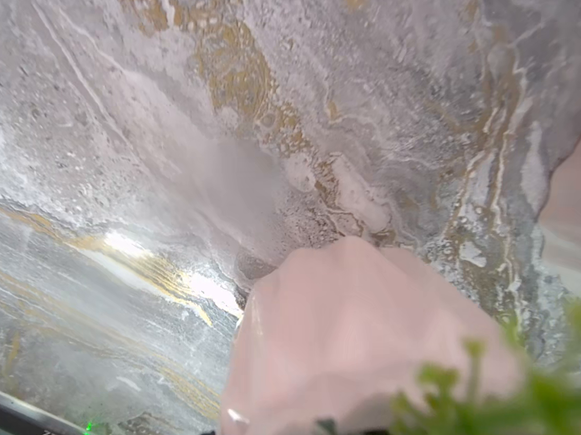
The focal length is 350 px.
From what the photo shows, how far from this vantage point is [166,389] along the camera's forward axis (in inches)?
6.95

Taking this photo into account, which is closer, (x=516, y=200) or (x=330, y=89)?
(x=330, y=89)

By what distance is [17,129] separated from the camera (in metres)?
0.139

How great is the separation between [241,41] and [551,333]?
0.204 meters

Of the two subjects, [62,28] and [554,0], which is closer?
[62,28]

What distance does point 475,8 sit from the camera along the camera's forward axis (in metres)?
0.160

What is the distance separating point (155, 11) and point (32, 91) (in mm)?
60

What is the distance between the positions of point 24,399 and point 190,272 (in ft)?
0.384

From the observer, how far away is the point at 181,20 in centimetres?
14.2

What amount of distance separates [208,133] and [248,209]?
0.036 metres

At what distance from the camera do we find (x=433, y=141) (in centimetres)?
17.0

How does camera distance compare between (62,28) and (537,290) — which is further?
(537,290)

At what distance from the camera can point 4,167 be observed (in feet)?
0.463

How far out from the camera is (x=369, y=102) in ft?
0.530

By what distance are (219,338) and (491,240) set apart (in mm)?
139

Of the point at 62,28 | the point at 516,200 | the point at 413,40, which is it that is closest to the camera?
the point at 62,28

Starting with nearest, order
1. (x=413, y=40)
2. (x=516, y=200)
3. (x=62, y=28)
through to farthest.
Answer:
(x=62, y=28)
(x=413, y=40)
(x=516, y=200)

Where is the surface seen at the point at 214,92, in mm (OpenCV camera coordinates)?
(-33, -49, 150)

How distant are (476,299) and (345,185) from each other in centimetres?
8.9

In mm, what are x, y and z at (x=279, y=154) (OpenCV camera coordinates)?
(-6, -25, 160)

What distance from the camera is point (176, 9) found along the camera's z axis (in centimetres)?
14.1

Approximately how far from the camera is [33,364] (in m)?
0.162

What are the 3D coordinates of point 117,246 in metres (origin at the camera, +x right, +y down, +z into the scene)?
(-0.083, 0.013, 0.157)
